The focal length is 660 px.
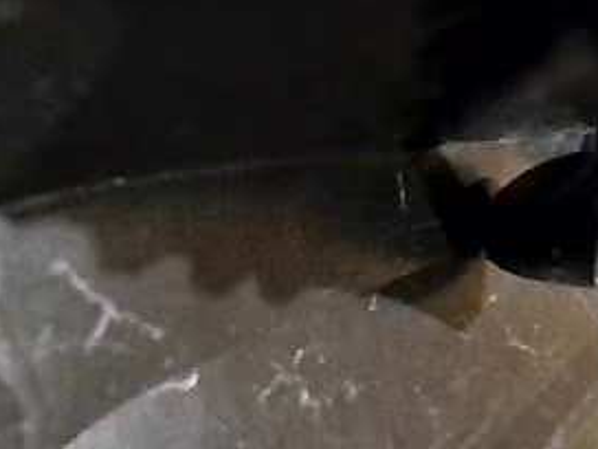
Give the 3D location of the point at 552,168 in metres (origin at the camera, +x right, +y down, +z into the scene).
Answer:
(0.041, -0.009, 0.111)

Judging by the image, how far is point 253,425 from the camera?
0.305ft

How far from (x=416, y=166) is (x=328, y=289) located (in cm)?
3.4

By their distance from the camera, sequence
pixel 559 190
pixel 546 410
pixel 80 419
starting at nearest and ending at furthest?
pixel 80 419 → pixel 559 190 → pixel 546 410

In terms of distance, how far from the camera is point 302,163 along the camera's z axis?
110 millimetres

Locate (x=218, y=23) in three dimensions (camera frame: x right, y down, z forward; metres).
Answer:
(-0.009, -0.022, 0.075)

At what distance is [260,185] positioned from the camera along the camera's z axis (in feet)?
0.345

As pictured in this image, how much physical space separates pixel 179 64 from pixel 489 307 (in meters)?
0.078

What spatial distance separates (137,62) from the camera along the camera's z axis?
7.5 cm

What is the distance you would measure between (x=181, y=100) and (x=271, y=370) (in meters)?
0.041

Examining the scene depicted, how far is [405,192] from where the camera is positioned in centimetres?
12.3

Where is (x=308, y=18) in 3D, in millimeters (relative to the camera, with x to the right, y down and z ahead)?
(1, -23, 80)

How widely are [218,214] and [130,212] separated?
0.014 m

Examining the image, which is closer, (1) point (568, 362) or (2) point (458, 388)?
(2) point (458, 388)

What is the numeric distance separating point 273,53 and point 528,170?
0.057 meters

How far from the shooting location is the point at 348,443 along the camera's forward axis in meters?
0.099

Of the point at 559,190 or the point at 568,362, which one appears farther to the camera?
the point at 568,362

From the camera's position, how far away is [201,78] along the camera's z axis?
0.083 metres

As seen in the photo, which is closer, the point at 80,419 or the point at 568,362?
the point at 80,419

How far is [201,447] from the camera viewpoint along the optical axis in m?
0.090

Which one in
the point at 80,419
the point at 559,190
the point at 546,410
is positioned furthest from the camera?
the point at 546,410

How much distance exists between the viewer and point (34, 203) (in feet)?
0.267

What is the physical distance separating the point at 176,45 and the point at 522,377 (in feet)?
0.299
